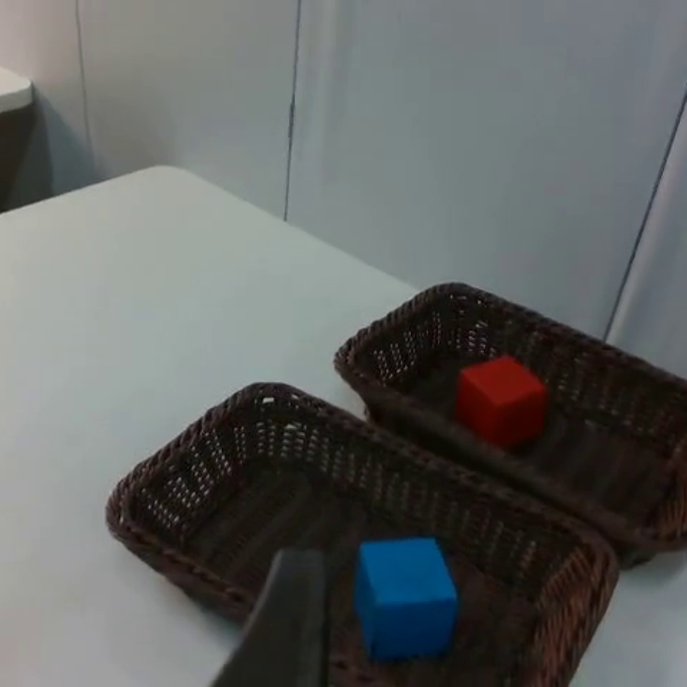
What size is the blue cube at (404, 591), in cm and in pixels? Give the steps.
Actual size ≈ 7.0 cm
Edges: (400, 540), (411, 657)
Size in the image = √((411 − 400)² + (657 − 540)²) = 118 px
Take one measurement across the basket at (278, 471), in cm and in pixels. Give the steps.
Actual size ≈ 29.4 cm
Edges: (148, 459), (578, 658)
Size in the image = √((578 − 148)² + (658 − 459)²) = 474 px
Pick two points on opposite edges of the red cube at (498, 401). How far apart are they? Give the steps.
Actual size ≈ 6.9 cm
Edges: (456, 396), (546, 407)
Size in the image = √((546 − 456)² + (407 − 396)²) = 91 px
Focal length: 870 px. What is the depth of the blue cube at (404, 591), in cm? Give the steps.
Distance = focal length × actual size ÷ size in the image = 870 × 7.0 ÷ 118 = 51.6 cm
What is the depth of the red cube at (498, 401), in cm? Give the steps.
Distance = focal length × actual size ÷ size in the image = 870 × 6.9 ÷ 91 = 66.0 cm
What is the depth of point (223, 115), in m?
1.03
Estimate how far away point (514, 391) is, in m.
0.67
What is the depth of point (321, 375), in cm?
78.9
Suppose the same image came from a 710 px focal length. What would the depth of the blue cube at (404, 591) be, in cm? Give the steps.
Distance = focal length × actual size ÷ size in the image = 710 × 7.0 ÷ 118 = 42.1 cm
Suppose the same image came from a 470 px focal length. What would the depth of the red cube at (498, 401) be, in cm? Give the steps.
Distance = focal length × actual size ÷ size in the image = 470 × 6.9 ÷ 91 = 35.6 cm
